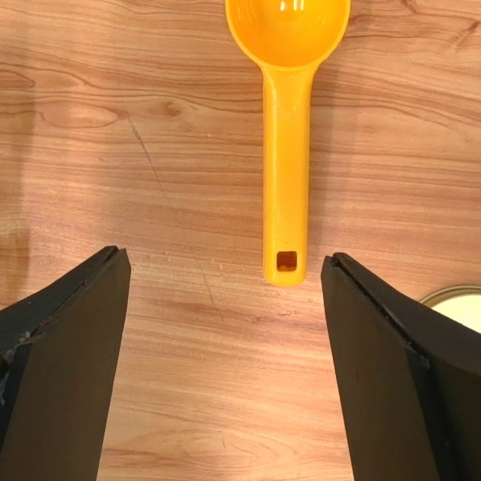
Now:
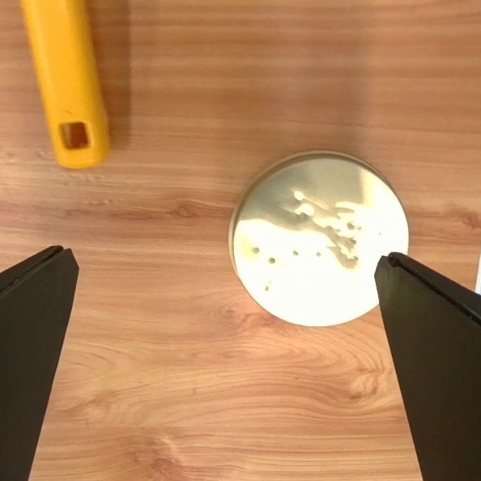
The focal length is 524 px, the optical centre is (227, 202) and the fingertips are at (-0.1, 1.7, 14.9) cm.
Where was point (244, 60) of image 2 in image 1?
[416, 208]
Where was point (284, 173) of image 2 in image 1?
[444, 303]
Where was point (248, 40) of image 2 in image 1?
[420, 193]
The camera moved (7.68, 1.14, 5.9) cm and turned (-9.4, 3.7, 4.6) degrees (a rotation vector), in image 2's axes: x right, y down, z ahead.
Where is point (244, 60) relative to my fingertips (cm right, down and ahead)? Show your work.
Match in image 1: (416, 208)
Lens distortion: small
Corrected for the turn = (416, 208) rotated by (9.4, -3.7, -4.6) degrees = (377, 108)
Disparity in x = 377 - 244 = 133 px
Pixels from centre = 377 - 227 = 150 px
Depth = (focal length * move right - pixels from centre * move ahead) / disparity = (524 * 7.68 - 150 * 5.9) / 133 = (4024.32 - 885) / 133 = 3139.32 / 133 = 23.6 cm
Right of the camera = (x - centre x) * depth / focal length = (244 - 227) * 23.6 / 524 = 0.8 cm
Down from the camera = (y - centre y) * depth / focal length = (60 - 202) * 23.6 / 524 = -6.4 cm
From the fingertips = (right, down, depth) - fingertips = (0.8, -6.4, 23.6) - (-0.1, 1.7, 14.9) = (0.9, -8.1, 8.7) cm
Between the fingers? no
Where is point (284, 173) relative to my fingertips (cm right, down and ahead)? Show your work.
Match in image 1: (444, 303)
Lens distortion: small
Corrected for the turn = (444, 303) rotated by (9.4, -3.7, -4.6) degrees = (406, 199)
Disparity in x = 406 - 284 = 122 px
Pixels from centre = 406 - 227 = 179 px
Depth = (focal length * move right - pixels from centre * move ahead) / disparity = (524 * 7.68 - 179 * 5.9) / 122 = (4024.32 - 1056.1) / 122 = 2968.22 / 122 = 24.3 cm
Right of the camera = (x - centre x) * depth / focal length = (284 - 227) * 24.3 / 524 = 2.6 cm
Down from the camera = (y - centre y) * depth / focal length = (173 - 202) * 24.3 / 524 = -1.3 cm
From the fingertips = (right, down, depth) - fingertips = (2.6, -1.3, 24.3) - (-0.1, 1.7, 14.9) = (2.7, -3.0, 9.4) cm
Between the fingers? no
